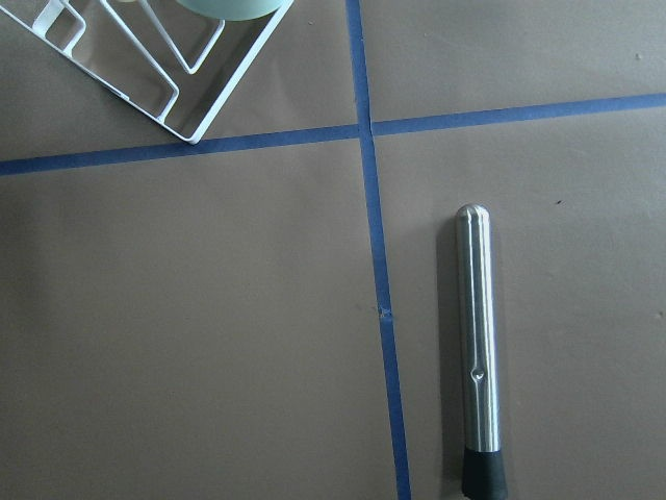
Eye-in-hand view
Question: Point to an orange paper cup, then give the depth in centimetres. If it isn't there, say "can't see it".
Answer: can't see it

Question: Does this frame include the steel muddler? Write 1 for yes and 0 for no.
Answer: 1

